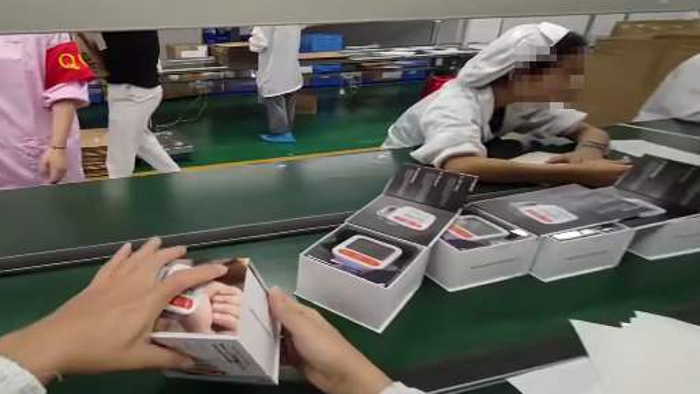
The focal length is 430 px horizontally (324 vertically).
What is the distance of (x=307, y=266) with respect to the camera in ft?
1.90

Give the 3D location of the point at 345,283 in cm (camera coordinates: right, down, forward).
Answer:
(-1.2, 13.4, 56.5)

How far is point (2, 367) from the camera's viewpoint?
9.45 inches

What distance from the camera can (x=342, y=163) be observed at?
52.96 inches

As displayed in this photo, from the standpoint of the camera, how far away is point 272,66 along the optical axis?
3.01 meters

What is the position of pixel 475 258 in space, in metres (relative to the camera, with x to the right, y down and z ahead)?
(0.153, 0.103, 0.686)

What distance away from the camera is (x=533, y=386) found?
55.2 centimetres

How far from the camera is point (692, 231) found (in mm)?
872

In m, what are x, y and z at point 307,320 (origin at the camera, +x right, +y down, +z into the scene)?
(-0.043, 0.150, 0.432)

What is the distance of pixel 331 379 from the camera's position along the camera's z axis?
0.43 meters

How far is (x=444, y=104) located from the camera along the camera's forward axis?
121.0 cm

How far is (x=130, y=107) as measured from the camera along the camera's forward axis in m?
1.75
